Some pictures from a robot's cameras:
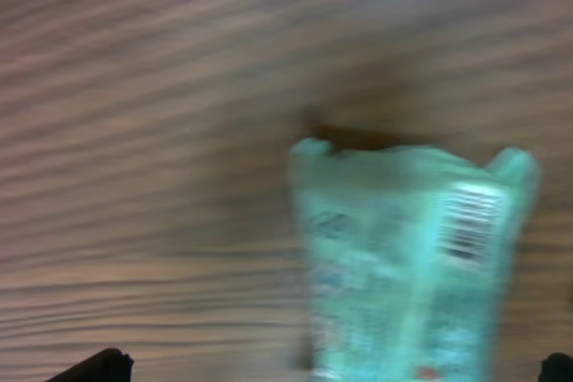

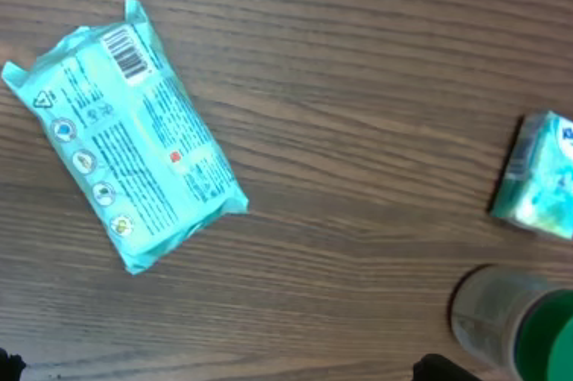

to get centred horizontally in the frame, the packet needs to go right.
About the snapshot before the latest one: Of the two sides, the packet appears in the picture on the right.
